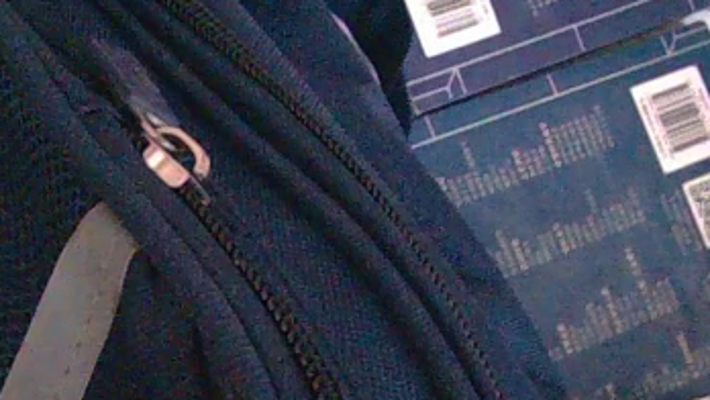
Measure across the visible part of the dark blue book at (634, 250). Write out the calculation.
Real span ≈ 12.4 cm
Opposite edges: (552, 71), (701, 395)
Span in pixels = √((701 - 552)² + (395 - 71)²) = 357 px
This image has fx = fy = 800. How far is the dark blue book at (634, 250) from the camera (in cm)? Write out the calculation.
Distance from the camera = focal length · real span / span in pixels = 800 · 12.4 / 357 = 27.8 cm
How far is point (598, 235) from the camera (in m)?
0.275
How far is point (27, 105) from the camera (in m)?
0.106
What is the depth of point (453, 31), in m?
0.273
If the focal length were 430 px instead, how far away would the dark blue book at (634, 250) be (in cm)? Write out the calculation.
Distance from the camera = focal length · real span / span in pixels = 430 · 12.4 / 357 = 14.9 cm
